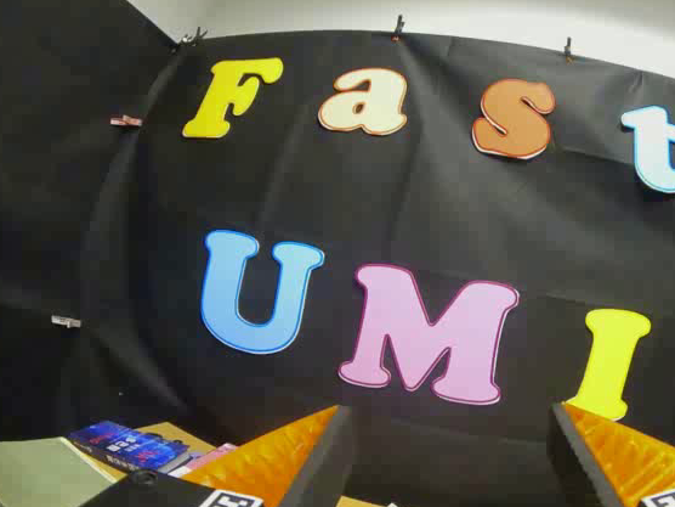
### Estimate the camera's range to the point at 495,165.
About 88.9 cm.

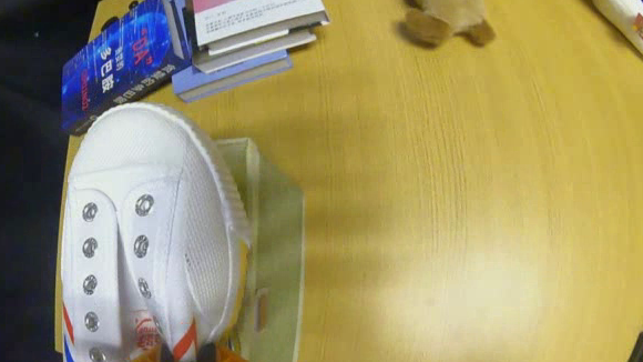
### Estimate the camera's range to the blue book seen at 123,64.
About 48.1 cm.

